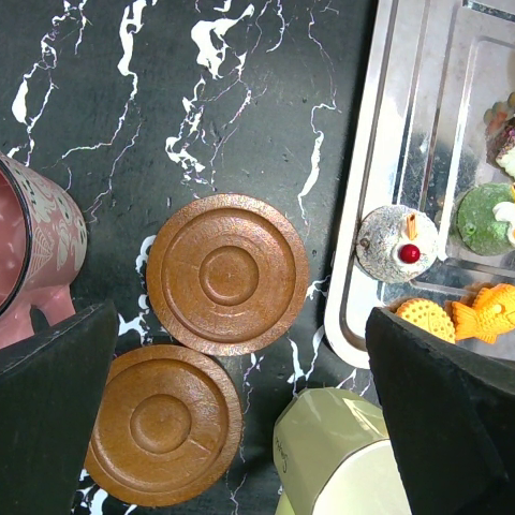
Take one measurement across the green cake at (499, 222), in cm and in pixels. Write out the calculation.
Actual size ≈ 5.0 cm
Edges: (499, 184), (499, 253)
Apparent size = 253 - 184 = 69 px
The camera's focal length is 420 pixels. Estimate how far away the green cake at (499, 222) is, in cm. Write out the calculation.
Depth = focal length × actual size / apparent size = 420 × 5.0 / 69 = 30.4 cm
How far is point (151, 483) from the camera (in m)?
0.28
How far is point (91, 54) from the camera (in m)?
0.27
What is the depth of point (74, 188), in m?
0.27
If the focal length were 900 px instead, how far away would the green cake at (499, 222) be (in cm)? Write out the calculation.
Depth = focal length × actual size / apparent size = 900 × 5.0 / 69 = 65.2 cm
